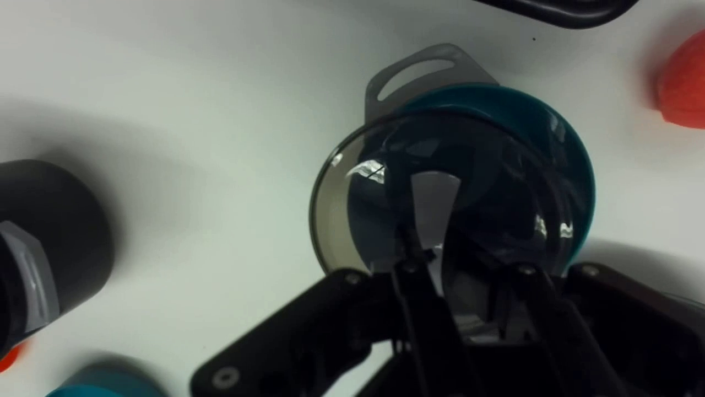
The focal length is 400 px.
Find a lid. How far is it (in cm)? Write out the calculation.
Location: (432, 177)
Endpoints: (313, 192), (563, 191)
Size in pixels = √((563 − 313)² + (192 − 191)²) = 250 px
True size ≈ 10.3 cm
Depth = focal length × true size / size in pixels = 400 × 10.3 / 250 = 16.5 cm
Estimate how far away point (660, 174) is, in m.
0.26
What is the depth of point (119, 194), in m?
0.30
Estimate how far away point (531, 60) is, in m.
0.24
